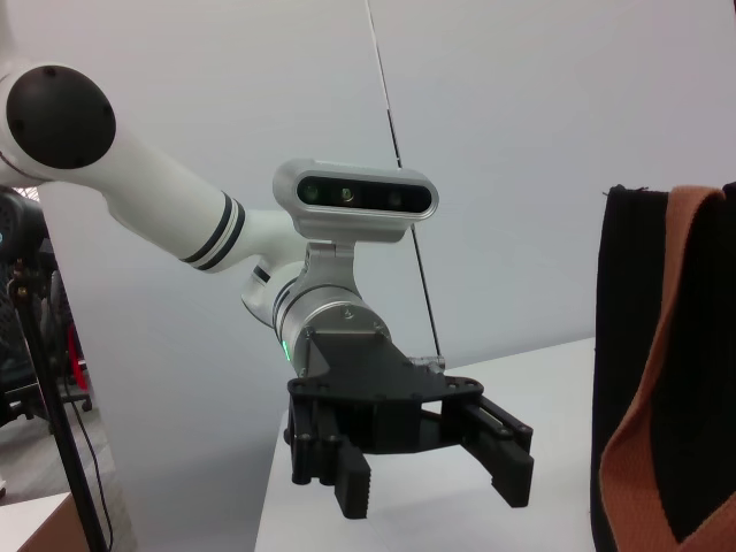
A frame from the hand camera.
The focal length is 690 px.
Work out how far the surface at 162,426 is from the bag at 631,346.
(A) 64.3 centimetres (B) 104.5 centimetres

A

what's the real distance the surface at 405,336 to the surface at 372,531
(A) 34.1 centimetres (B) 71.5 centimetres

A

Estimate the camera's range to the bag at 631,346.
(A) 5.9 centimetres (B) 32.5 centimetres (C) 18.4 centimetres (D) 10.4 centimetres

B

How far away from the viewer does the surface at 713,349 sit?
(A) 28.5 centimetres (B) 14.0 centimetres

A

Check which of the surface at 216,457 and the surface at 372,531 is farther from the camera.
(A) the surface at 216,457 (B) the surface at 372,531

A

